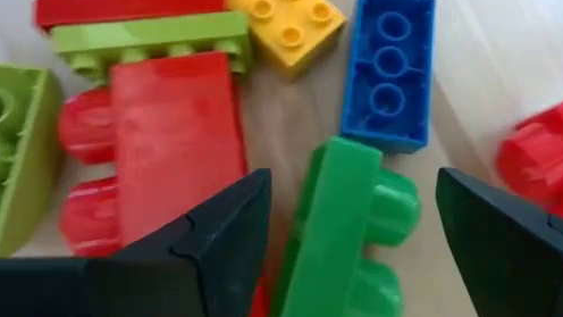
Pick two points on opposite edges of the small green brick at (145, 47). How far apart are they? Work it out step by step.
Actual size ≈ 6.2 cm
Edge pixels: (58, 53), (248, 41)
Size in pixels = √((248 - 58)² + (53 - 41)²) = 190 px
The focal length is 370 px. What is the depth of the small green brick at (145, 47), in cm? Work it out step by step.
Depth = focal length · actual size / size in pixels = 370 · 6.2 / 190 = 12.1 cm
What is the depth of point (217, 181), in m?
0.11
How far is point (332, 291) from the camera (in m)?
0.11
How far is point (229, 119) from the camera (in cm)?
12.0
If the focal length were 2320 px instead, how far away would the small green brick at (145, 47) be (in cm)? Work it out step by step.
Depth = focal length · actual size / size in pixels = 2320 · 6.2 / 190 = 75.7 cm
